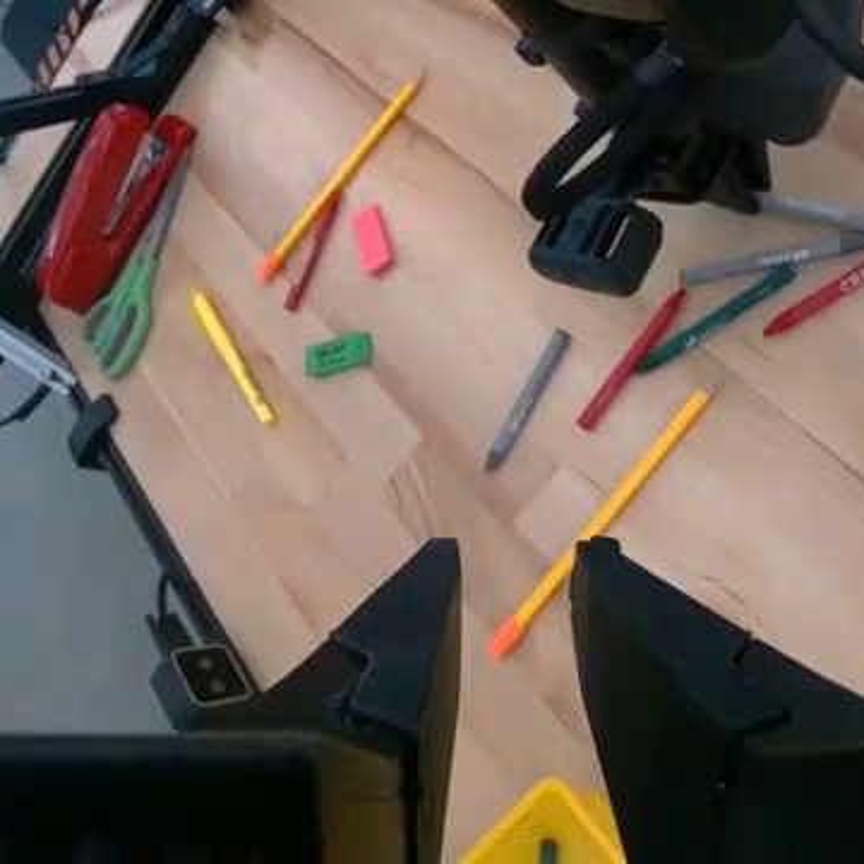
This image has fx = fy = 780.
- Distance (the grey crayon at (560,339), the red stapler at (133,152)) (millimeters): 403
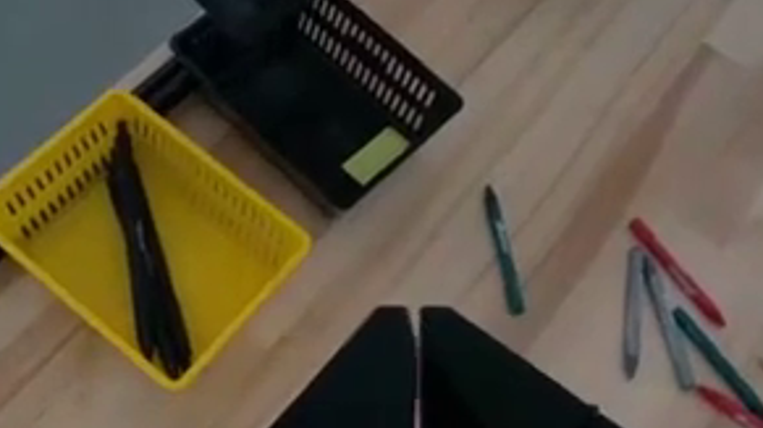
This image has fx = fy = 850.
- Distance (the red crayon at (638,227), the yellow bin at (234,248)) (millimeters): 265
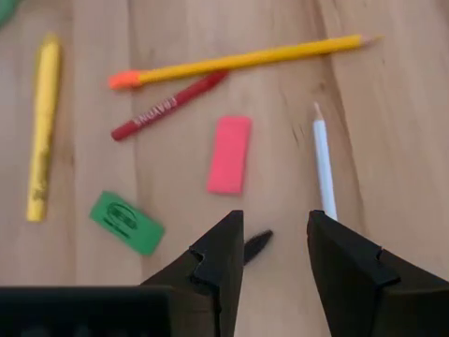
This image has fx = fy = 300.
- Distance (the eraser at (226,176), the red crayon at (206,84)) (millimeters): 64
